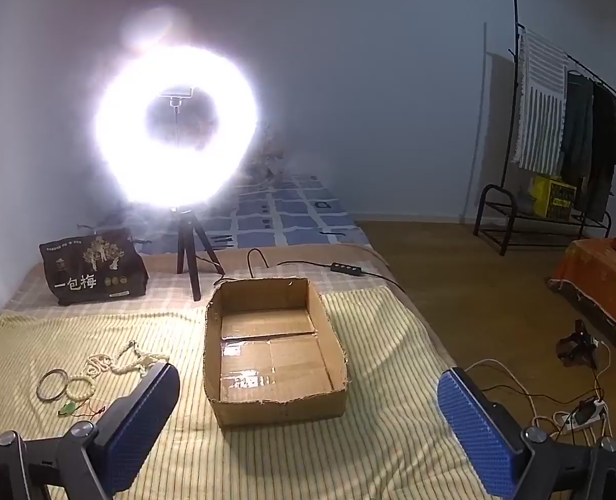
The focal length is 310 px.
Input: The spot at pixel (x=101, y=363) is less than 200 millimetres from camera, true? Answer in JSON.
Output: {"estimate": false}
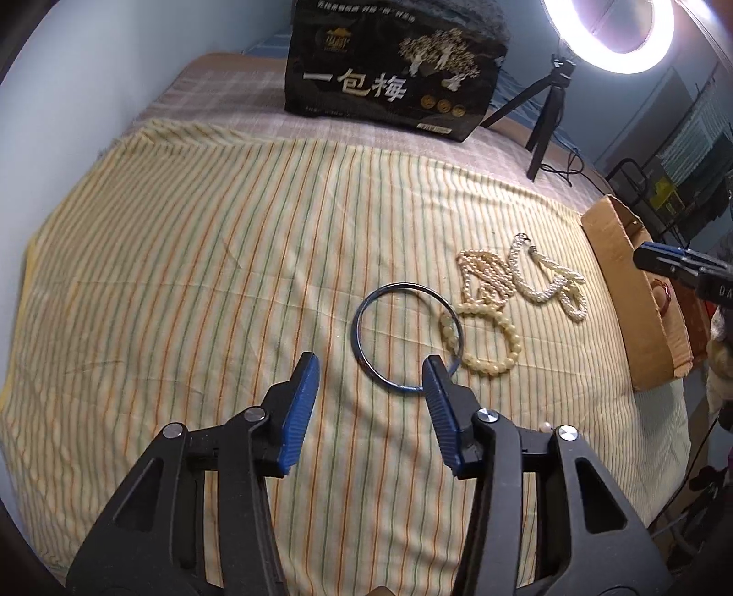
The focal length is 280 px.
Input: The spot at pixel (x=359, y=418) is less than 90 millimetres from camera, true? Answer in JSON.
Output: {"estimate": false}
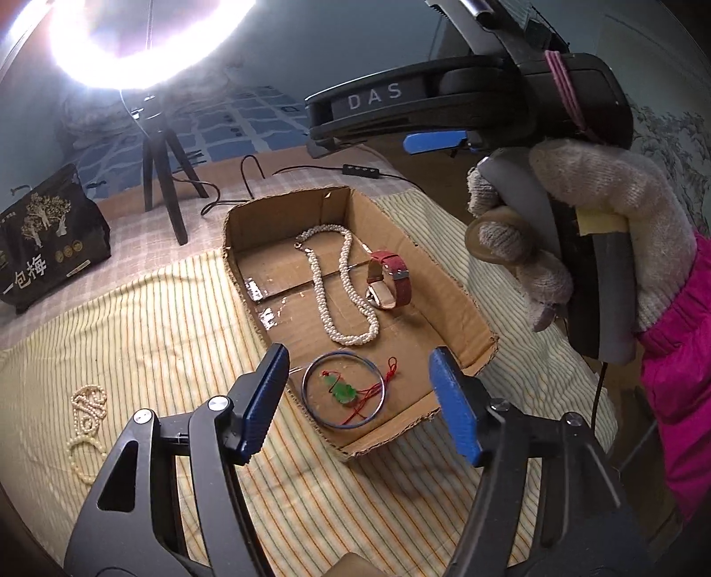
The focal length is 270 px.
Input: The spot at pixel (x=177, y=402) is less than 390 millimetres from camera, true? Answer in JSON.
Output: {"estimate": true}
